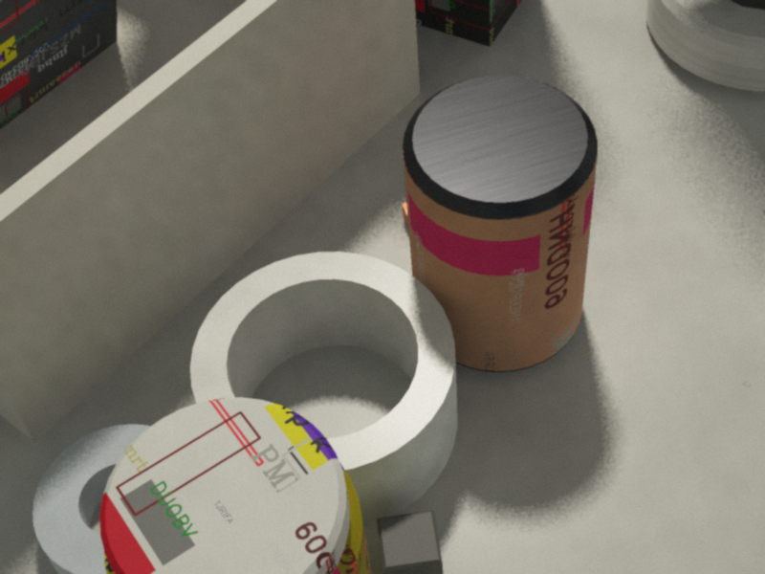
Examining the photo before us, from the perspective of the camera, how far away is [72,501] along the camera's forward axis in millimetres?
511

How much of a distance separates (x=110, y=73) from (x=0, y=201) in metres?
0.224

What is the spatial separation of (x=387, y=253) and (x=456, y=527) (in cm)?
14.3

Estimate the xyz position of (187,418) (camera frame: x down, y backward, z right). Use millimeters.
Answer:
(39, -381, -57)

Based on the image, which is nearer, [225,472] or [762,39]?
[225,472]

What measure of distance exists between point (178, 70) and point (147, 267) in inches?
3.55

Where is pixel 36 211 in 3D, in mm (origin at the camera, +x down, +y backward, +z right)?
(-28, -481, -128)

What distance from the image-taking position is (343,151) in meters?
0.632

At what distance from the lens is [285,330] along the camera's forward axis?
553 millimetres

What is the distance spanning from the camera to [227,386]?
50.5 centimetres

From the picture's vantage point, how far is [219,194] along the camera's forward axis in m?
0.568

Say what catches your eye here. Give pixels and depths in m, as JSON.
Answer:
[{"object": "can", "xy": [502, 215], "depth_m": 0.471}]

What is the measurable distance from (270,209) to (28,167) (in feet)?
0.432

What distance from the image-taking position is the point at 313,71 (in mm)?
577

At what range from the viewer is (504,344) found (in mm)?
536

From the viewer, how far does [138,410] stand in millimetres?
558

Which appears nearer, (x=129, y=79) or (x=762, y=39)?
(x=762, y=39)

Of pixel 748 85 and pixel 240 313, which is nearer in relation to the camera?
pixel 240 313
